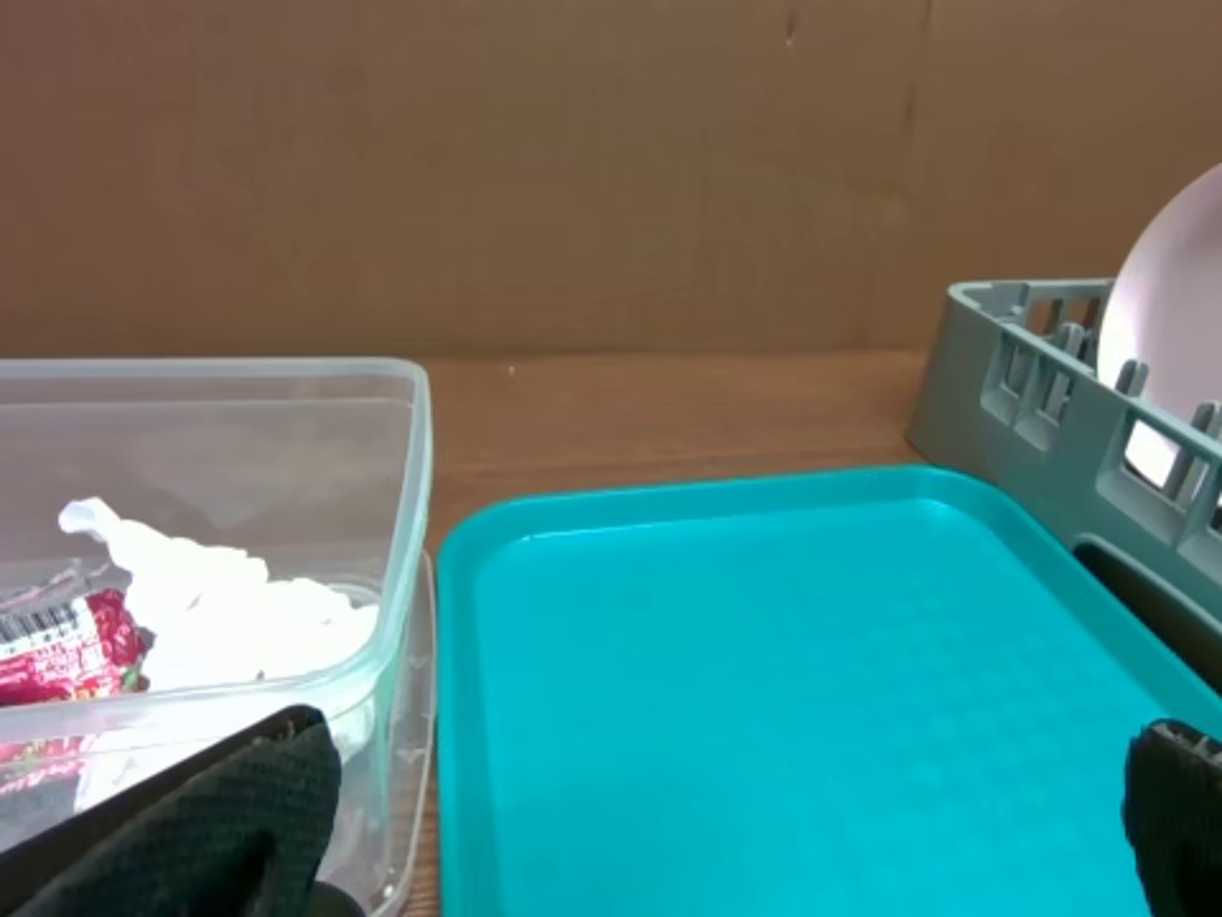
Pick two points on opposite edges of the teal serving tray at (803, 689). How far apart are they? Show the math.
Physical span ≈ 30.8 cm
Opposite edges: (439, 691), (1210, 691)
Span in pixels = 1210 - 439 = 771 px
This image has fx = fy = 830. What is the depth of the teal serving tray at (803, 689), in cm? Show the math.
Depth = focal length × physical span / span in pixels = 830 × 30.8 / 771 = 33.2 cm
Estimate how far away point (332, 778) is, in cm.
9.6
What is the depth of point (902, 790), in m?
0.296
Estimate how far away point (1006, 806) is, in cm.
29.4
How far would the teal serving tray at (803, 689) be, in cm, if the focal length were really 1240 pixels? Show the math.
Depth = focal length × physical span / span in pixels = 1240 × 30.8 / 771 = 49.5 cm
